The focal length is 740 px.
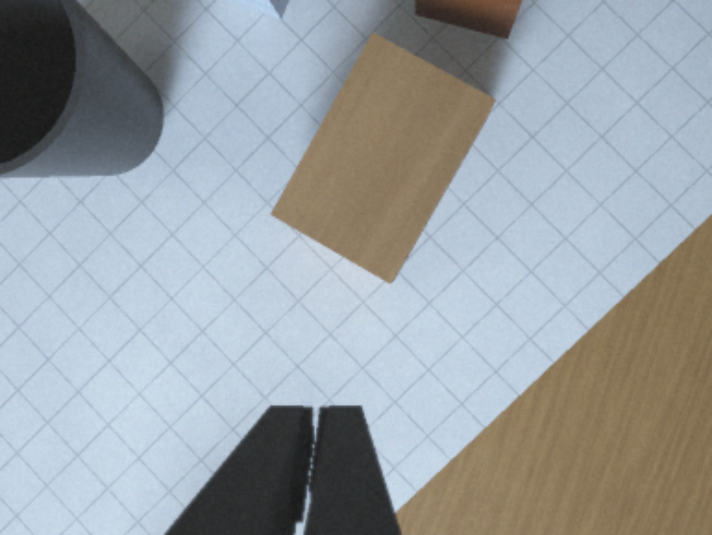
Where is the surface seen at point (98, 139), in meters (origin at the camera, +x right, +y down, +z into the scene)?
(-0.085, -0.042, 0.242)

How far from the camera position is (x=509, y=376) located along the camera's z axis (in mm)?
292

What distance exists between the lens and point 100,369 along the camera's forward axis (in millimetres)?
309

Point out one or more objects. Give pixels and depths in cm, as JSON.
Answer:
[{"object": "cup", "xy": [4, 73], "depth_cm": 27.1}, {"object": "block", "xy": [383, 158], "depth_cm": 25.7}]

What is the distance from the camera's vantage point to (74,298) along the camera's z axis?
0.309m

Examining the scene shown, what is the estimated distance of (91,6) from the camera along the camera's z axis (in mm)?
306

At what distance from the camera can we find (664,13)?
11.18 inches

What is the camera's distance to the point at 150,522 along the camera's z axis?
30.8 centimetres

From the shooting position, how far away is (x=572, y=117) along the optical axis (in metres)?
0.288

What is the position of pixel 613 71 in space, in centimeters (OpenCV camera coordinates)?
(10.0, -7.6, 28.6)

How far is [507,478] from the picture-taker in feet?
0.967
